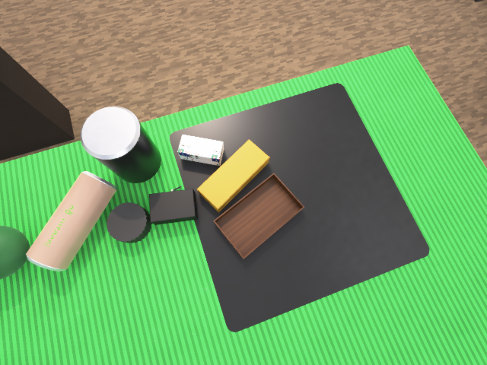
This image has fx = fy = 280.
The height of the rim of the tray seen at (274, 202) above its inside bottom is 15 millimeters.
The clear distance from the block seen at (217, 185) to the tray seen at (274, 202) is 7 millimeters.
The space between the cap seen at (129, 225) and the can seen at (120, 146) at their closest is 35 millimeters.
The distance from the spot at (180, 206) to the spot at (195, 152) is 86 millimeters.
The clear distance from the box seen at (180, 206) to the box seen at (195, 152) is 51 millimeters.
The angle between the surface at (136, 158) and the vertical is 0 degrees.
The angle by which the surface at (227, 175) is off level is 0 degrees.
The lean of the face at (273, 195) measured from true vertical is 90 degrees.
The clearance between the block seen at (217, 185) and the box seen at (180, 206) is 5 millimeters.
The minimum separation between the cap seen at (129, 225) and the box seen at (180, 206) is 5 millimeters.
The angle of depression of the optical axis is 73 degrees.
